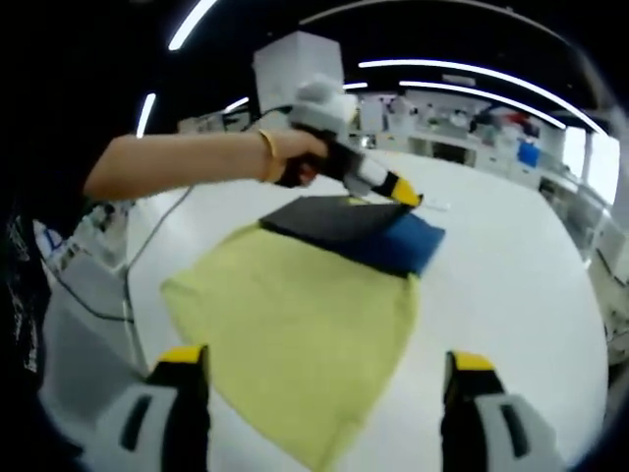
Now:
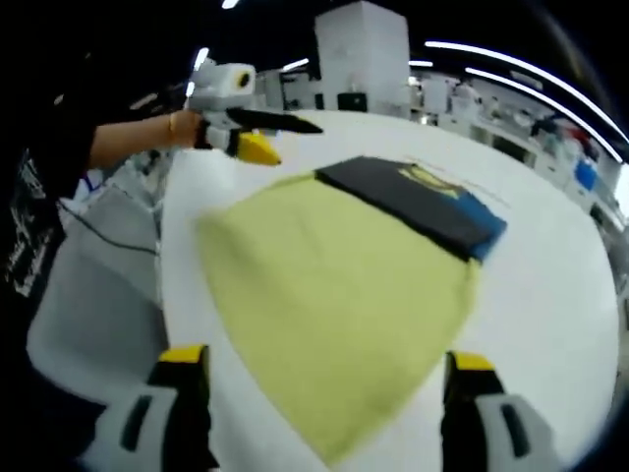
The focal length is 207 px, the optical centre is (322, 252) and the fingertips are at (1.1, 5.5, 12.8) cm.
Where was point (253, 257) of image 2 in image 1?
[216, 309]
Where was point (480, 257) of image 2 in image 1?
[418, 270]
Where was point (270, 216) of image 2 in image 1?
[225, 271]
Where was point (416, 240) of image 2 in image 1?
[355, 269]
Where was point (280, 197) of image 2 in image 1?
[233, 250]
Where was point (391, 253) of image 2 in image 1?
[333, 286]
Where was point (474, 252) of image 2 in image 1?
[412, 267]
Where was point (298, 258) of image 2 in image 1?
[255, 305]
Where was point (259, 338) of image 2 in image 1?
[234, 377]
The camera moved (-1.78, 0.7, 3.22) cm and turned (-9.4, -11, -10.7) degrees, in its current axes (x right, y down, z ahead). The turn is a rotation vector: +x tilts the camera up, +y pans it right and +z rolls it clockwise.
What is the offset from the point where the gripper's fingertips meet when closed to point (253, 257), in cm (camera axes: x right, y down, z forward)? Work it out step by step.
In image 1: (216, 309)
Lens distortion: too large to triangulate
Depth by eye ≈ 23.6 cm
Right of the camera ≈ -8.2 cm
Down from the camera ≈ 0.6 cm
From the fingertips = (right, down, depth) - fingertips = (-8.2, 0.6, 23.6) - (1.1, 5.5, 12.8) = (-9.3, -4.9, 10.8) cm
Is that point where the fingertips would close? no
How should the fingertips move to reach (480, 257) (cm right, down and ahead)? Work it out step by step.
In image 1: (418, 270)
Lens distortion: too large to triangulate
Depth by eye ≈ 18.5 cm
Right of the camera ≈ 18.0 cm
Down from the camera ≈ 0.5 cm
From the fingertips = (right, down, depth) - fingertips = (18.0, 0.5, 18.5) - (1.1, 5.5, 12.8) = (16.9, -5.0, 5.7) cm
Is that point where the fingertips would close? no
